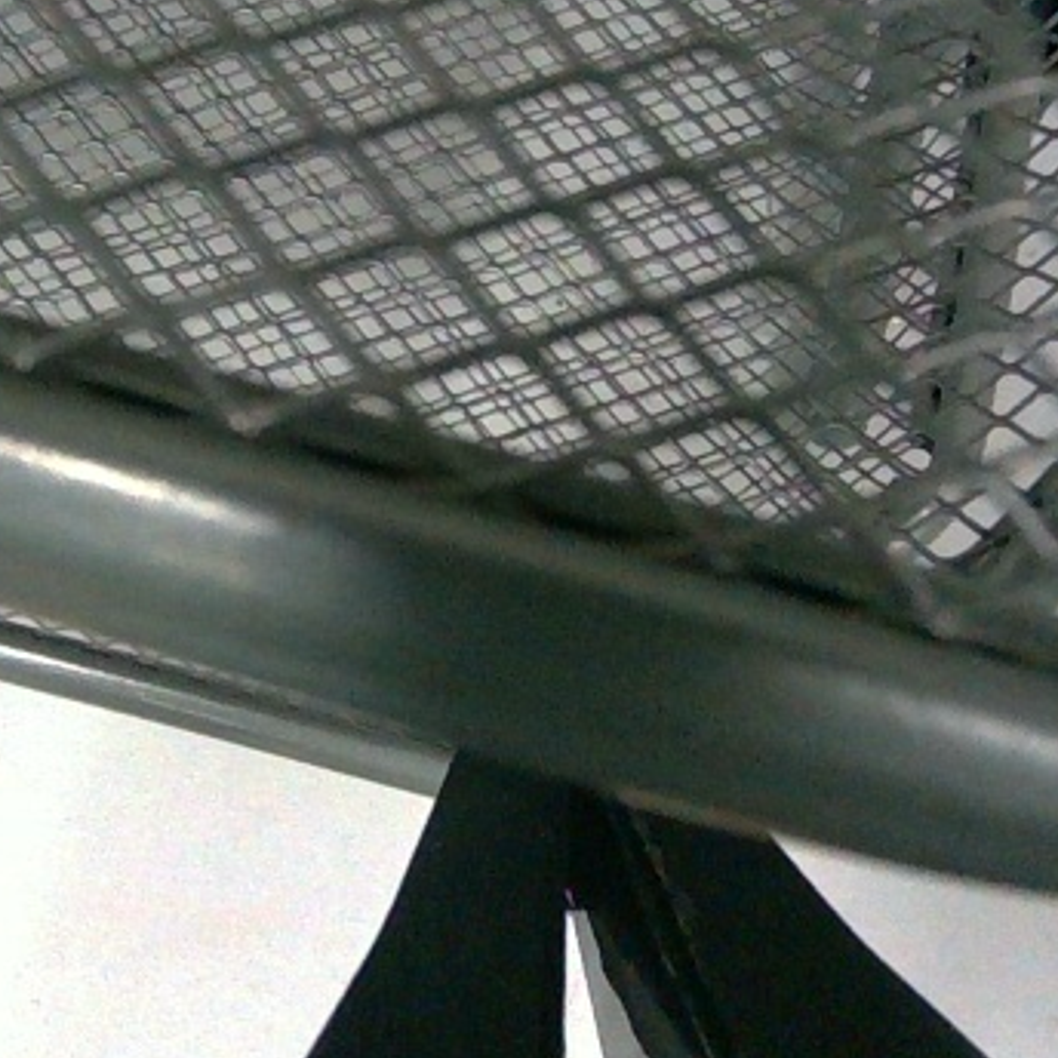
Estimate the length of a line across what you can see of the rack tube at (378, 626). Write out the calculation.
Physical span ~ 1.2 cm
Edge pixels: (354, 714), (414, 501)
Apparent span = sqrt((414 - 354)**2 + (714 - 501)**2) = 221 px
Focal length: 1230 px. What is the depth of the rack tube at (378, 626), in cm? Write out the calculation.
Depth = focal length * physical span / apparent span = 1230 * 1.2 / 221 = 6.7 cm
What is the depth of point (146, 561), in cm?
6.2
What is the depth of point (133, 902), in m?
0.17
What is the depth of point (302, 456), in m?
0.06
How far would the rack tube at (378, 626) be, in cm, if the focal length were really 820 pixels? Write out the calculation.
Depth = focal length * physical span / apparent span = 820 * 1.2 / 221 = 4.5 cm
